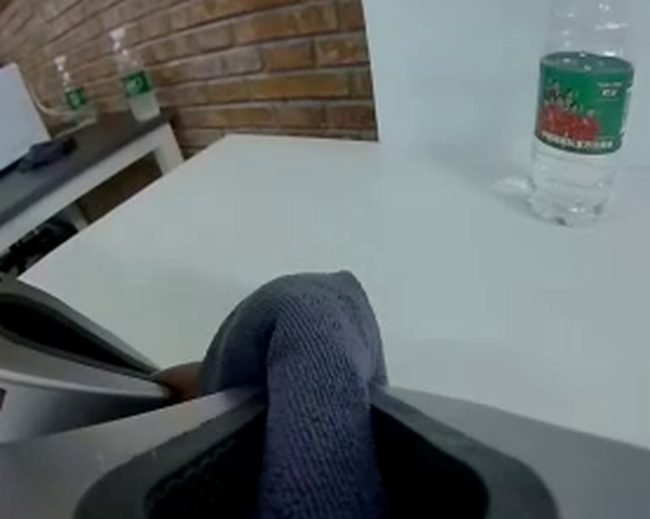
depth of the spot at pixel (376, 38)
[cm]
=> 31.9
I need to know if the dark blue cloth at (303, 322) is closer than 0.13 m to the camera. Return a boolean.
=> true
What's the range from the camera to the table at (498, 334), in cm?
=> 18.7
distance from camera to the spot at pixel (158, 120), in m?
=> 0.758
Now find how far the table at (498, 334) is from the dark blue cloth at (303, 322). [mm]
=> 137
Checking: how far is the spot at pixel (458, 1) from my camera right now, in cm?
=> 25.7
